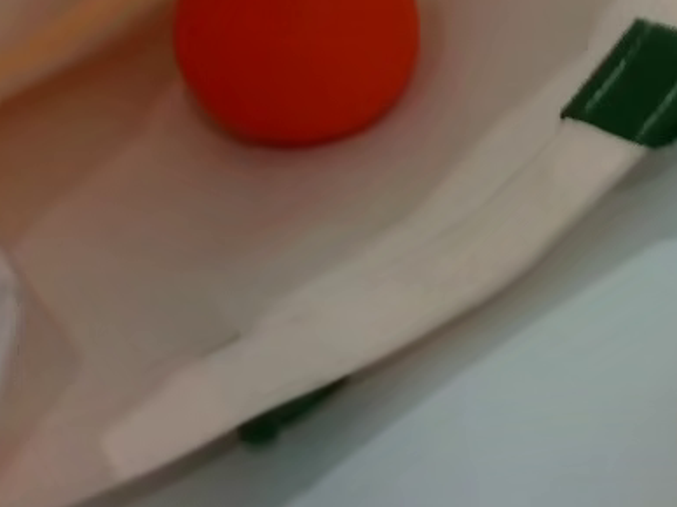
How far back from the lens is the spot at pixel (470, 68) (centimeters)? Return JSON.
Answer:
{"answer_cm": 36.3}
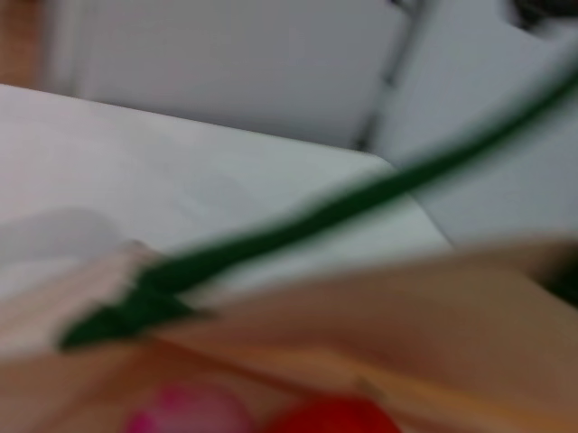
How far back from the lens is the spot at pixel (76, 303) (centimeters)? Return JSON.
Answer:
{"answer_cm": 35.9}
